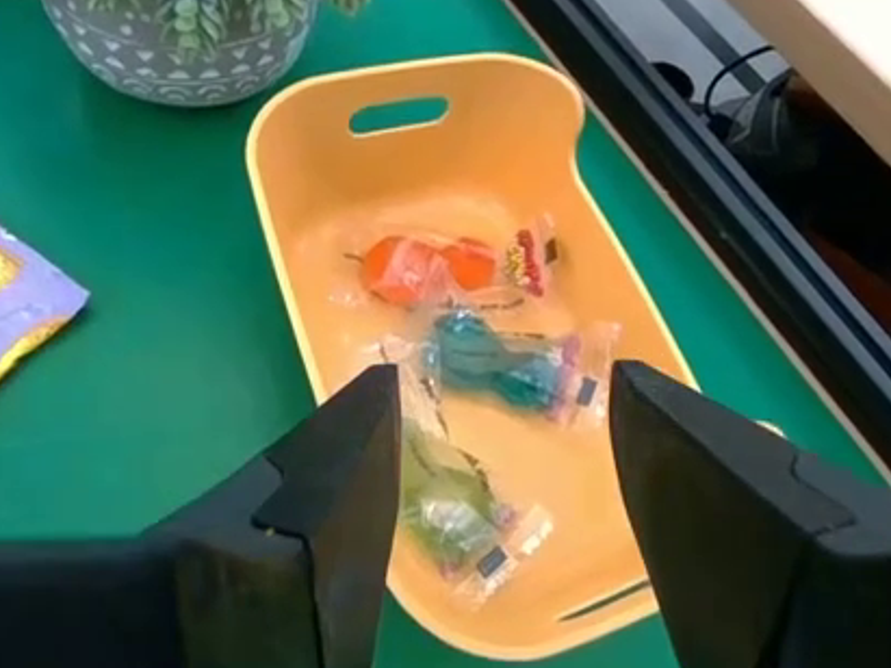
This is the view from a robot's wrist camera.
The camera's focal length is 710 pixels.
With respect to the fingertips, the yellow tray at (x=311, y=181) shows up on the left side of the frame.
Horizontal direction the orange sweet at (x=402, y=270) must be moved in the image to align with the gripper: right.
